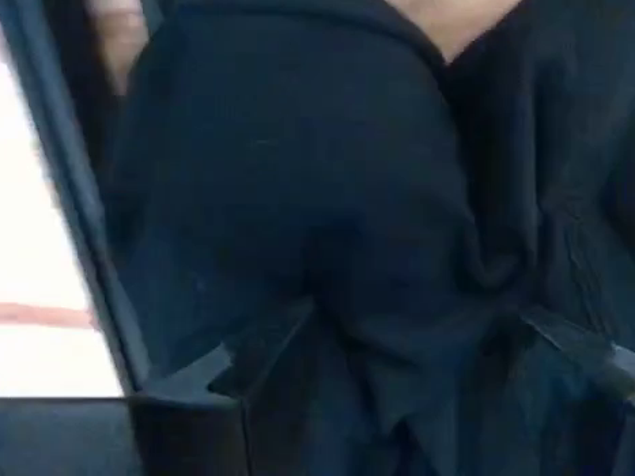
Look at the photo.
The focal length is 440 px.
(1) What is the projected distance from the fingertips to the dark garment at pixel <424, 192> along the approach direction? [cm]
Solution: 1.6 centimeters.
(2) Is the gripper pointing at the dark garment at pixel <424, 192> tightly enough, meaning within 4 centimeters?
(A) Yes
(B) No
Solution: A
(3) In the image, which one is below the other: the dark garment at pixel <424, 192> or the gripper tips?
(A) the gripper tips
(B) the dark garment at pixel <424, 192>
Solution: A
